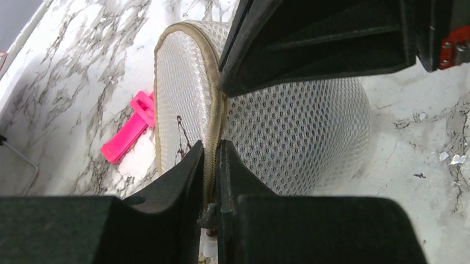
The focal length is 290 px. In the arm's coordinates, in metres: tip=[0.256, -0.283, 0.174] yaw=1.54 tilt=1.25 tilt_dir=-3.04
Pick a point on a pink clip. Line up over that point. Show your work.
Pink clip: pixel (116, 147)
Going straight down, the gripper lands at: (273, 179)
Gap right in the picture ~ -0.190 m
Gap up in the picture ~ 0.045 m
Picture right, in the arm's axes = (cos(yaw), sin(yaw)) = (cos(1.54), sin(1.54)) = (0.031, 1.000)
Picture up, in the arm's axes = (-sin(yaw), cos(yaw)) = (-1.000, 0.031)
Move = gap right * picture right + gap up * picture up = -0.190 * (0.031, 1.000) + 0.045 * (-1.000, 0.031) = (-0.051, -0.189) m
Target = tip + move = (0.256, -0.283) + (-0.051, -0.189) = (0.205, -0.472) m
Distance to move = sqrt((-0.051)**2 + (-0.189)**2) = 0.196 m
Lined up already (within 0.02 m)? 0.196 >= 0.02, so no
